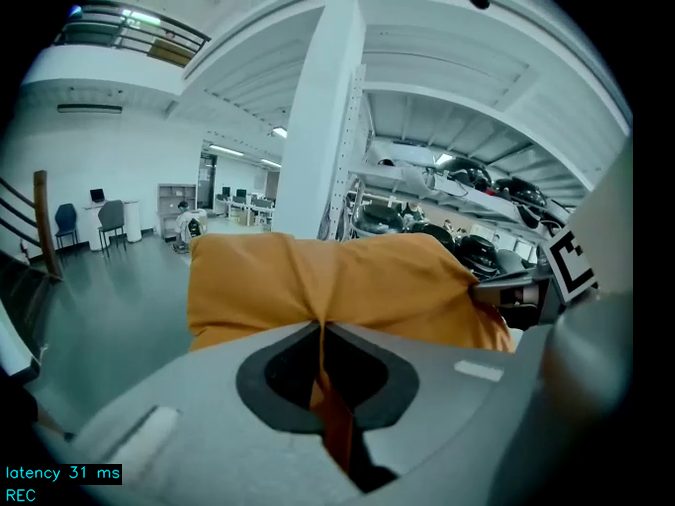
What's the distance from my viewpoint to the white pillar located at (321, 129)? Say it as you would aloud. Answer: twenty inches
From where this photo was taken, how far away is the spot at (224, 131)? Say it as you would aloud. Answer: one hundred eighteen inches
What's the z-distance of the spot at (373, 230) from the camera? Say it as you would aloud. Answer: twenty-six inches
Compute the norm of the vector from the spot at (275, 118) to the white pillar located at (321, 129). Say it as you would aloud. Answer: one hundred twenty inches
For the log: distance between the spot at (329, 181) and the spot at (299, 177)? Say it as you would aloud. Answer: five inches
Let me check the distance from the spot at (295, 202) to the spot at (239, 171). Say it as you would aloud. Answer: two hundred five inches
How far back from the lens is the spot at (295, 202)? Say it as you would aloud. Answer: twenty-five inches
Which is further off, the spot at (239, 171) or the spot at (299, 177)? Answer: the spot at (239, 171)
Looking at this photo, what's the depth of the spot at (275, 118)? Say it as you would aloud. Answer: ninety-five inches
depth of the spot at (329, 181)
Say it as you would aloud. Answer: twenty-five inches
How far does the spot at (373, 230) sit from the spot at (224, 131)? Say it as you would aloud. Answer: one hundred eighty-nine inches
